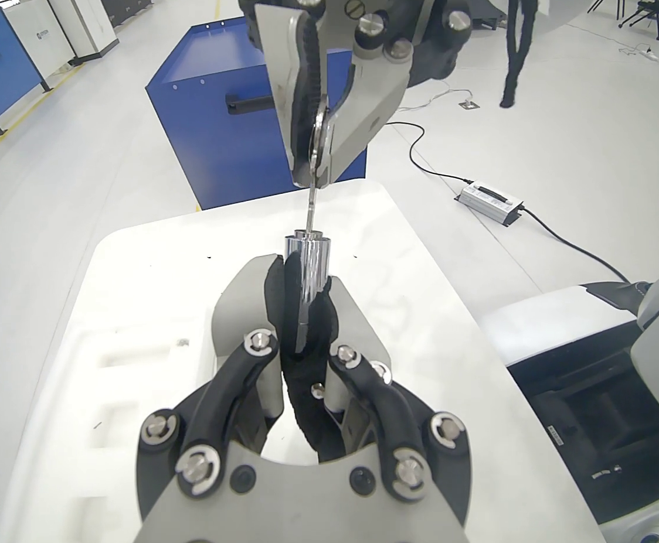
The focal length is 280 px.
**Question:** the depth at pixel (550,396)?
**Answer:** 631mm.

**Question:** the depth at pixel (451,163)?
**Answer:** 1738mm.

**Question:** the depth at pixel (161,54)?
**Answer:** 3939mm.

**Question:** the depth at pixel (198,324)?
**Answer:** 362mm.

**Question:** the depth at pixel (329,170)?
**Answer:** 105mm.

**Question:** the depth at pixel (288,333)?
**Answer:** 113mm.

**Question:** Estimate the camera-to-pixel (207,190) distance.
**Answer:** 618mm.

